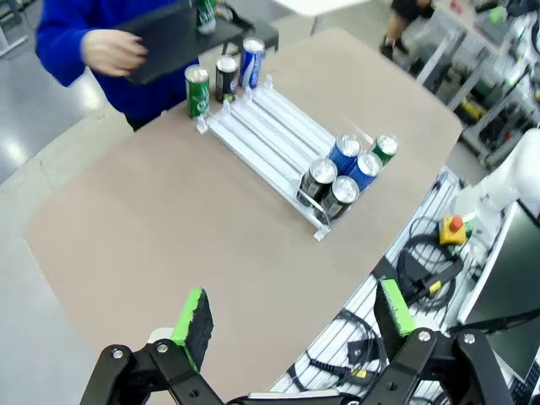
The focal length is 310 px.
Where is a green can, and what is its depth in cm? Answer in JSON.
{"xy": [385, 147], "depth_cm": 57.0}
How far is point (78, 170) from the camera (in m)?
1.51
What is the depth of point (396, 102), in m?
0.85
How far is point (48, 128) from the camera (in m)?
1.59
